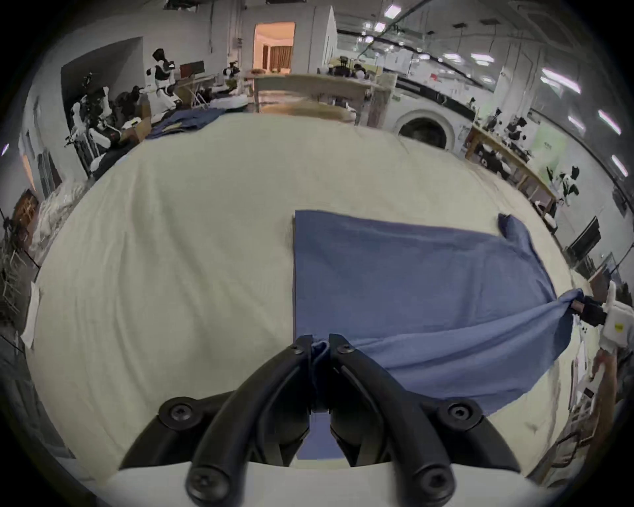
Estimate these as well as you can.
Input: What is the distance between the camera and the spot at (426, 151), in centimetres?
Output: 54.5
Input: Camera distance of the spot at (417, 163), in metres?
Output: 0.444
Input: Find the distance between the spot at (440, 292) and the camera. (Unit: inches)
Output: 7.8
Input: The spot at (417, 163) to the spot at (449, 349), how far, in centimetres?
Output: 49.3
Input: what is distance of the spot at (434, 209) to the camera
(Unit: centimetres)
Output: 31.4
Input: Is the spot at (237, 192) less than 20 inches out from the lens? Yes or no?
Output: Yes.
